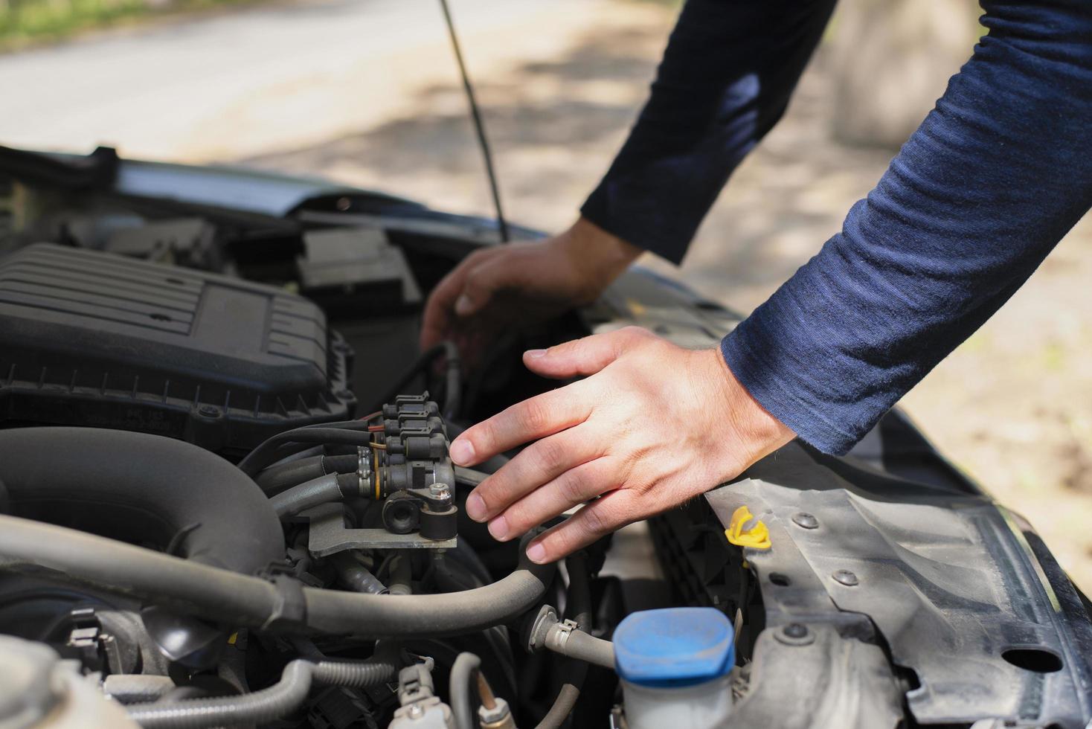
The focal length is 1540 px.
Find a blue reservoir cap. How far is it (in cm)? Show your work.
Location: (674, 646)
Edge pixels: (615, 651), (734, 640)
Apparent span = √((734 - 615)² + (651 - 640)²) = 120 px
Physical span ≈ 6.5 cm
Distance = focal length × physical span / apparent span = 1540 × 6.5 / 120 = 83.4 cm
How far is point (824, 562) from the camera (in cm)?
95.3
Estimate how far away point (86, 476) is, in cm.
90.5
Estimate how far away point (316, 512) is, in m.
0.960
